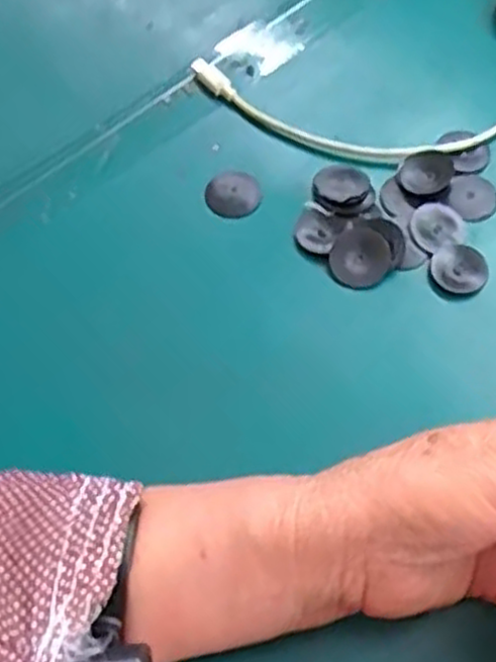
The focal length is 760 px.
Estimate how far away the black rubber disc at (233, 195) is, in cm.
37.8
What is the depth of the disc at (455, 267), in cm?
36.5
